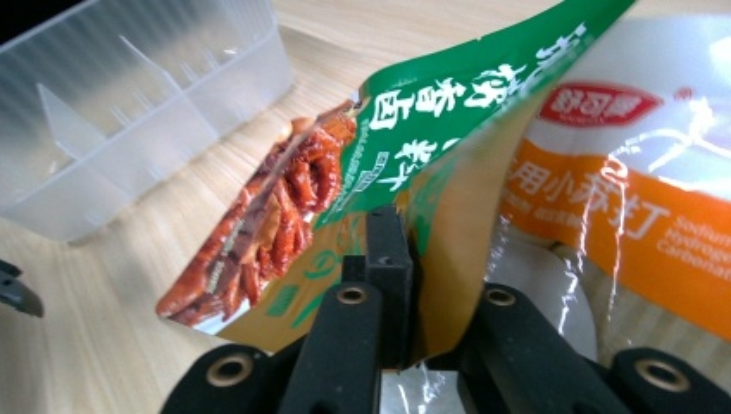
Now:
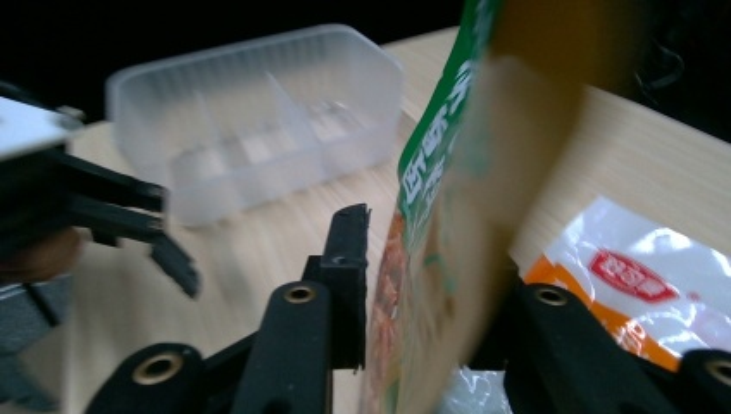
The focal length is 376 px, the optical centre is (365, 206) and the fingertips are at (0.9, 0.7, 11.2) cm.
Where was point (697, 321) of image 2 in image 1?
[697, 124]
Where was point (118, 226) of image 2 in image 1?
out of view
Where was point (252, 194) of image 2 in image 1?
[137, 179]
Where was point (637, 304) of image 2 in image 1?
[607, 135]
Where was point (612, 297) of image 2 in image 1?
[574, 139]
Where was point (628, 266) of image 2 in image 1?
[587, 92]
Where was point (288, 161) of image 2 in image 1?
[155, 124]
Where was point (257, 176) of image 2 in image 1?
[137, 155]
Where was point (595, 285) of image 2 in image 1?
[550, 134]
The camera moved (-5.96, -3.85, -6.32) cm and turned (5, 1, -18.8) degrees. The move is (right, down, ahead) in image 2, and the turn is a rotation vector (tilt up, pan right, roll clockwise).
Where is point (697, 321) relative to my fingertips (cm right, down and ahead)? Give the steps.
Same point in image 1: (697, 124)
Lens distortion: small
Corrected for the turn = (697, 124) rotated by (-5, -1, 18.8) degrees = (688, 266)
Parallax in y = 266 - 321 = -55 px
Pixels from centre = 266 - 206 = 60 px
Depth = (focal length * move down - pixels from centre * move ahead) / parallax = (376 * (-3.85) - 60 * (-6.32)) / (-55) = (-1447.6 - (-379.2)) / (-55) = -1068.4 / (-55) = 19.4 cm
Right of the camera: about 17.3 cm
Down from the camera: about 6.0 cm
Offset = (right, down, depth) - fingertips = (17.3, 6.0, 19.4) - (0.9, 0.7, 11.2) = (16.4, 5.3, 8.2) cm
Between the fingers? no
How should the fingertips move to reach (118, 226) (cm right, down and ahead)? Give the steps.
Same point in image 1: out of view, so can't triangulate
Depth: about 21.0 cm
Right of the camera = (x - centre x) * depth / focal length = (118 - 365) * 21.0 / 376 = -13.8 cm
Down from the camera = (y - centre y) * depth / focal length = (226 - 206) * 21.0 / 376 = 1.1 cm
Offset = (right, down, depth) - fingertips = (-13.8, 1.1, 21.0) - (0.9, 0.7, 11.2) = (-14.7, 0.4, 9.8) cm
Between the fingers? no
